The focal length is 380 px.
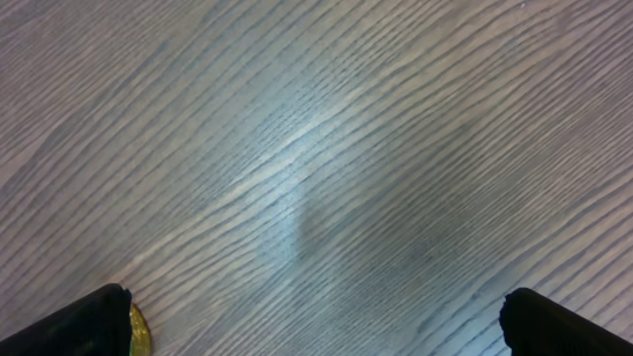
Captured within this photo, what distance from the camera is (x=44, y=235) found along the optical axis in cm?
29.5

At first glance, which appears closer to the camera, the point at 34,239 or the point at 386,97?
the point at 386,97

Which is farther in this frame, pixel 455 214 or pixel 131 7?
pixel 131 7

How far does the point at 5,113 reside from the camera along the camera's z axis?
0.298 m

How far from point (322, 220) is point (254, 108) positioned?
9.7 cm

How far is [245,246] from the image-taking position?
0.280m

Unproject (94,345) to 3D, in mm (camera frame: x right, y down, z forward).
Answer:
(-46, 35, 80)

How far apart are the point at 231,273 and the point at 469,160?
0.193 meters

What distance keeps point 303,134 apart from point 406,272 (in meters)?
0.125

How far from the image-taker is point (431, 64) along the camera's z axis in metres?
0.268

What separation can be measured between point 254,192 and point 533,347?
21.9 cm

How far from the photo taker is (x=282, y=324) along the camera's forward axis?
0.278 meters

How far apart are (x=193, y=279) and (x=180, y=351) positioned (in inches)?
2.19

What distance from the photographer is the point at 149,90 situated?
0.941ft

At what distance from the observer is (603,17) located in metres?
0.257

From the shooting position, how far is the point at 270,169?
27.9cm

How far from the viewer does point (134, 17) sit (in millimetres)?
288

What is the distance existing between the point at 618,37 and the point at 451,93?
125mm

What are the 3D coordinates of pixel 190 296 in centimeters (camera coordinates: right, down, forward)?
(-9.4, 8.9, 28.4)

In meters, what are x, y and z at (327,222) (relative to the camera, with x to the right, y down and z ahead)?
(0.008, 0.032, 0.275)

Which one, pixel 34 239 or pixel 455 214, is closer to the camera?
pixel 455 214
